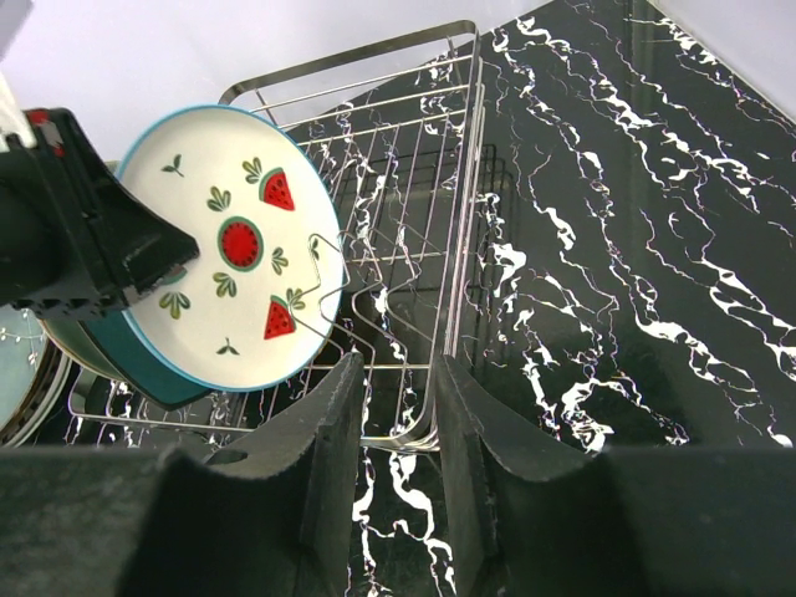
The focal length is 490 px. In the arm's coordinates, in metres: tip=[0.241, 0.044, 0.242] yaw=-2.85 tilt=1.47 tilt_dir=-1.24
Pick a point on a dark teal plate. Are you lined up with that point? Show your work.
Dark teal plate: pixel (112, 335)
Where the gripper would land if lowered vertically: (531, 508)
Gap right in the picture ≈ -0.269 m
Gap up in the picture ≈ 0.117 m
Picture right, in the arm's axes = (cos(yaw), sin(yaw)) = (cos(-2.85), sin(-2.85)) = (-0.958, -0.287)
Picture up, in the arm's axes = (-sin(yaw), cos(yaw)) = (0.287, -0.958)
Move = gap right × picture right + gap up × picture up = -0.269 × (-0.958, -0.287) + 0.117 × (0.287, -0.958) = (0.291, -0.035) m
Target = tip + move = (0.241, 0.044) + (0.291, -0.035) = (0.532, 0.009) m
Distance to move = √(0.291² + (-0.035)²) = 0.293 m
Lined up (within 0.02 m)? 0.293 ≥ 0.02, so no
